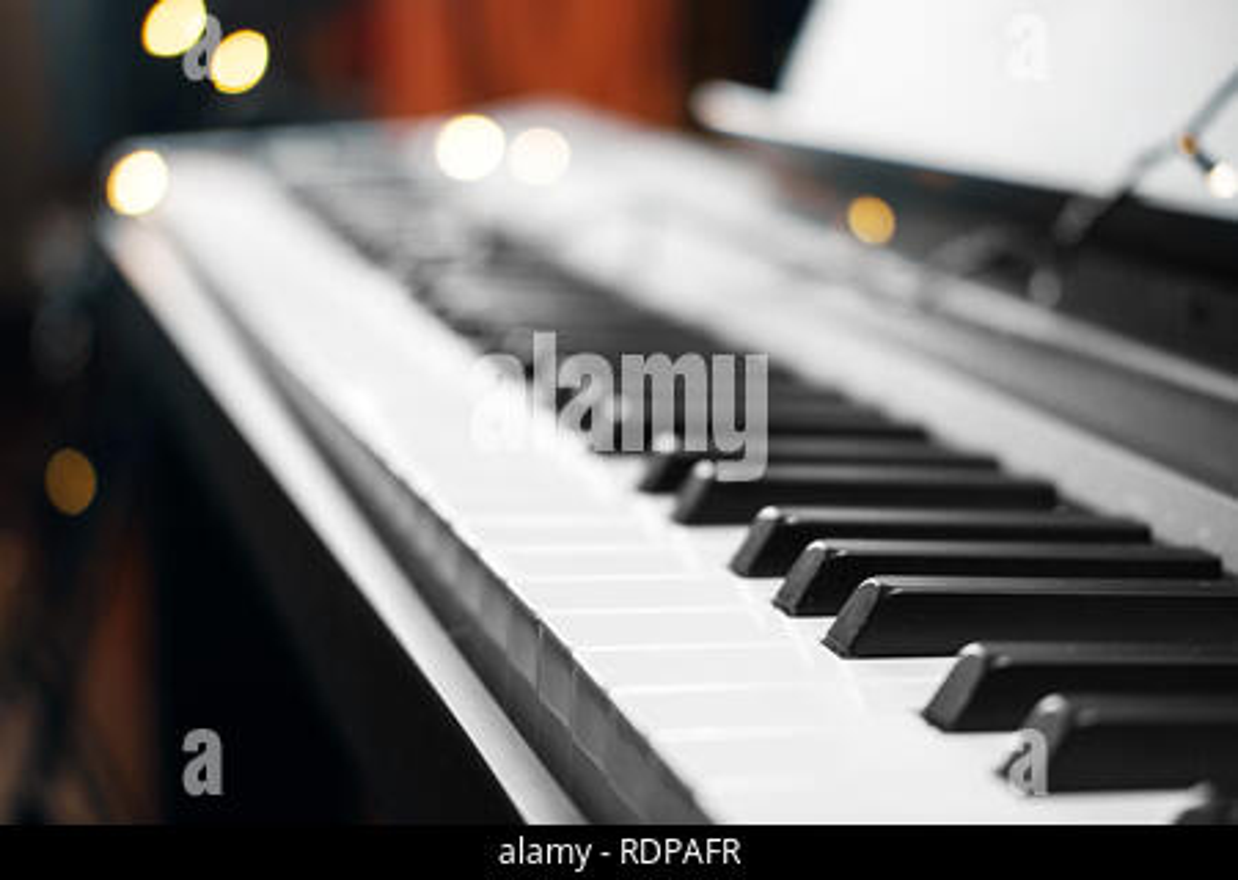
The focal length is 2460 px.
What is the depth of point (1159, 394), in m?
0.557
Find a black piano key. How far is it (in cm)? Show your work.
Location: (972, 559)
Endpoints: (785, 581), (1214, 559)
Apparent size = sqrt((1214 - 785)^2 + (581 - 559)^2) = 430 px
Physical size: about 8.5 cm
Depth = focal length * physical size / apparent size = 2460 * 8.5 / 430 = 48.6 cm
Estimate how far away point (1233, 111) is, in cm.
54.9
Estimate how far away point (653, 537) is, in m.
0.520
